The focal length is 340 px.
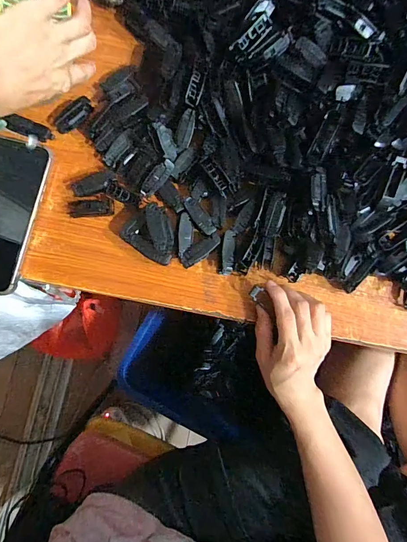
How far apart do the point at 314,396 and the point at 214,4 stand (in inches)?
17.02

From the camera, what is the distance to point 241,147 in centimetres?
36.8

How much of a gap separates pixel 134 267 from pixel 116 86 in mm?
213

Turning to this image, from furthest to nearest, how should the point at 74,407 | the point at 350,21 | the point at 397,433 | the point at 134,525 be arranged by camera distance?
the point at 74,407, the point at 397,433, the point at 134,525, the point at 350,21

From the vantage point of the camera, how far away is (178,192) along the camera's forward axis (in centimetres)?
37.6

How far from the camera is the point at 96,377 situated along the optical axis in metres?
0.92

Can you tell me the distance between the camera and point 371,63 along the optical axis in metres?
0.33

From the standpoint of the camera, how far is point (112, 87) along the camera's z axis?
392 mm

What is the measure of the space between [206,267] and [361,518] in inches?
11.79

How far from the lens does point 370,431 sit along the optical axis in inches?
15.74

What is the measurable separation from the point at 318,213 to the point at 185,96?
0.632ft

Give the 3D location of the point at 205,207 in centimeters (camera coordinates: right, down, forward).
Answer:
(0.2, -7.2, 37.5)

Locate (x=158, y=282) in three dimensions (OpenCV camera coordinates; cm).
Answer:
(-4.9, 1.2, 37.4)

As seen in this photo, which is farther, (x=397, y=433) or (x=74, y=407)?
(x=74, y=407)

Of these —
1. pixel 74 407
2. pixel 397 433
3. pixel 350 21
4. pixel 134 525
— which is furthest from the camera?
pixel 74 407

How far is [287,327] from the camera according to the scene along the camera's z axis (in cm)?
33.0

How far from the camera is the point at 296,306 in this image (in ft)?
1.09

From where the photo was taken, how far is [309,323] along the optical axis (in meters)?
0.33

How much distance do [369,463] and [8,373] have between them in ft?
2.93

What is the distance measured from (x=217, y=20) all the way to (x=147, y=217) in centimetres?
22.3

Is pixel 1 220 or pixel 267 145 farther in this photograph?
pixel 1 220

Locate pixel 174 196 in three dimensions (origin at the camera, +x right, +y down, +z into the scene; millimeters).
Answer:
(-33, -84, 377)
